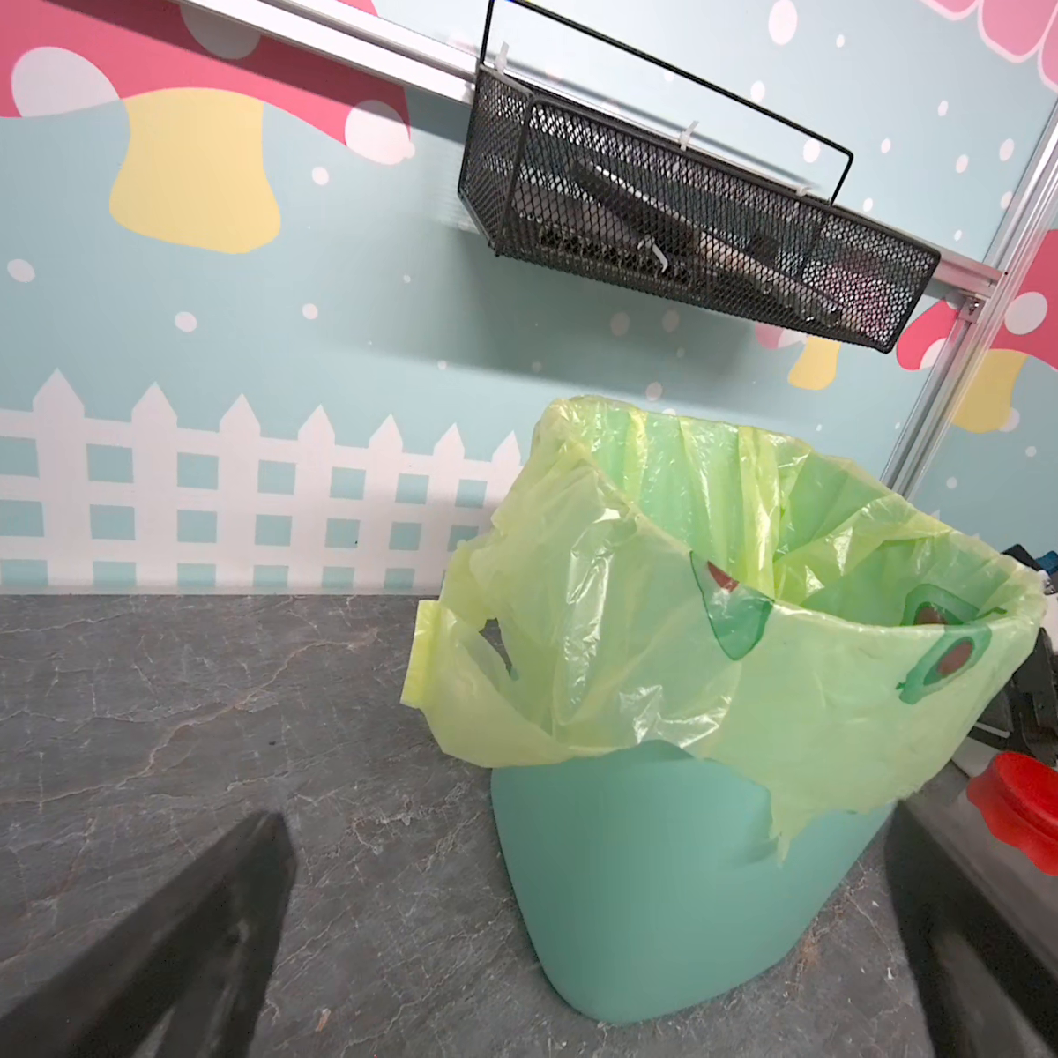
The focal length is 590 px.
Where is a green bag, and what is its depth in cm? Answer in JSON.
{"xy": [730, 604], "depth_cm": 18.7}
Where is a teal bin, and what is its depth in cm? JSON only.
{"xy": [666, 905], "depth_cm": 25.7}
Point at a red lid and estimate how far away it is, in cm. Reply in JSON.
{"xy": [1042, 817], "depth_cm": 35.4}
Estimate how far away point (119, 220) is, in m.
0.42
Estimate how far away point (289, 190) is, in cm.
44.9
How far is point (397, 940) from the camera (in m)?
0.32
